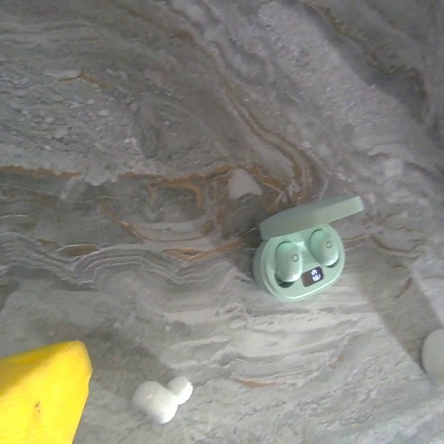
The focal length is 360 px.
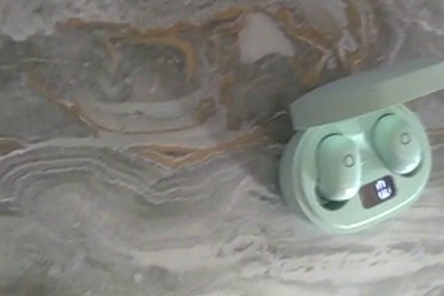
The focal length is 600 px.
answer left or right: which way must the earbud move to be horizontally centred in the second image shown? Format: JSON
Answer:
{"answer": "left"}
